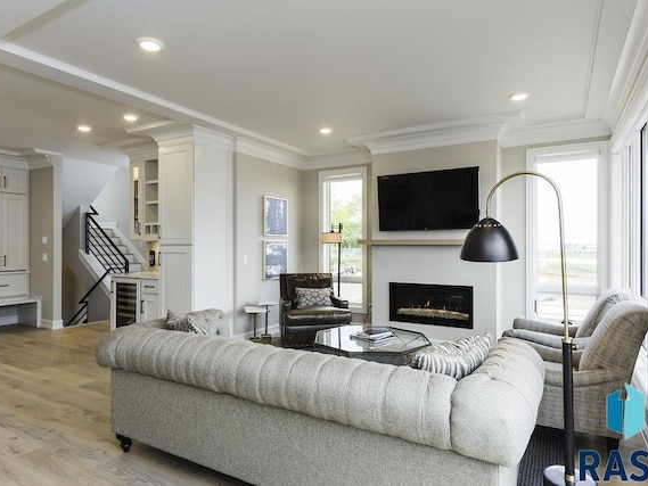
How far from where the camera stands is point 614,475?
2348mm

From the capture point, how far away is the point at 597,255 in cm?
494

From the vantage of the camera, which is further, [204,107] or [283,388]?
[204,107]

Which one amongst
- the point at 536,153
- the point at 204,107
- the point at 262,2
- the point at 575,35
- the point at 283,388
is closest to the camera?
the point at 283,388

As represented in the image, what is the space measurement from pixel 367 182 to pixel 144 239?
3.27 m

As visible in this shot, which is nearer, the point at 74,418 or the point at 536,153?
the point at 74,418

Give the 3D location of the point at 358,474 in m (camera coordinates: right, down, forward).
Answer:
(0.14, 0.98, 1.83)

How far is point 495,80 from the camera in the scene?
3.74 meters

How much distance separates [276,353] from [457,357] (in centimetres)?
84

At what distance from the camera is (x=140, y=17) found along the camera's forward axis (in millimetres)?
2638

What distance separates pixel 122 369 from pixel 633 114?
14.2 feet

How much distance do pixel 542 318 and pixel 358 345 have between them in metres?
2.79

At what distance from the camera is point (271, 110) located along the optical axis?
451 cm

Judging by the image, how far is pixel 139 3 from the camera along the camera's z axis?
8.16 ft

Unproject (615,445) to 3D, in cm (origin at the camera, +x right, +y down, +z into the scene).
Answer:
(179, 125, 268)

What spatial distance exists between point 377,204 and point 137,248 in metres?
5.78

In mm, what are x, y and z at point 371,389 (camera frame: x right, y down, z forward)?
(192, 592, 1738)

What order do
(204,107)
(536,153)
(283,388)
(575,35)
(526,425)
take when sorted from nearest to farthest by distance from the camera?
(526,425)
(283,388)
(575,35)
(204,107)
(536,153)

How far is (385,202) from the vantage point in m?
5.67

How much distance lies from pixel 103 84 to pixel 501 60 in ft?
10.7

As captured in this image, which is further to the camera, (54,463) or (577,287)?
(577,287)

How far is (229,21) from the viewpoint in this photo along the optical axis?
2696 millimetres

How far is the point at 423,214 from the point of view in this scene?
214 inches
